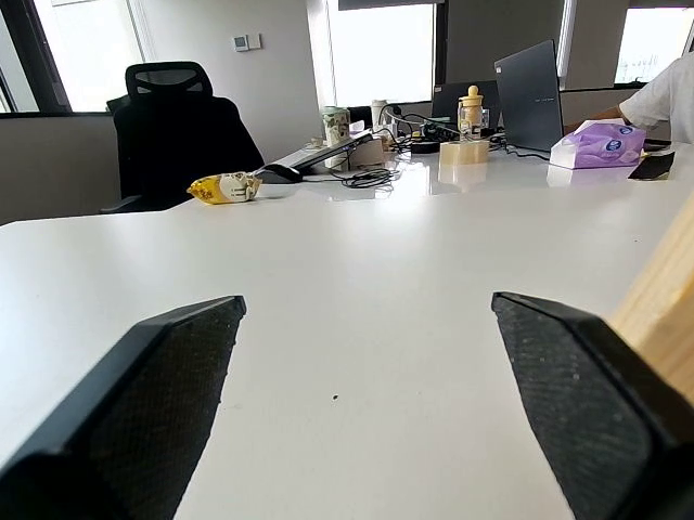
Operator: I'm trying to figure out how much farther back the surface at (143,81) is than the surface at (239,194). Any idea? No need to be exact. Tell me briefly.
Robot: The surface at (143,81) is farther from the camera than the surface at (239,194) by 29 in.
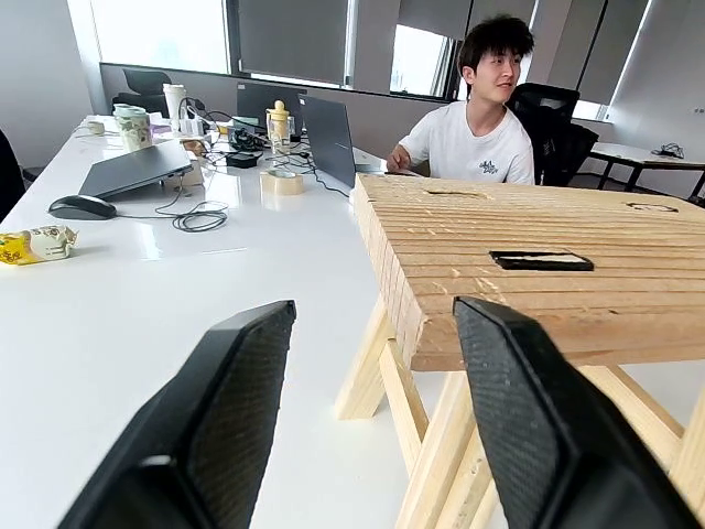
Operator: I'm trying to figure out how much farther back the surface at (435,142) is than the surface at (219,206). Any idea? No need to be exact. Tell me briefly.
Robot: The surface at (435,142) is farther from the camera than the surface at (219,206) by 17 in.
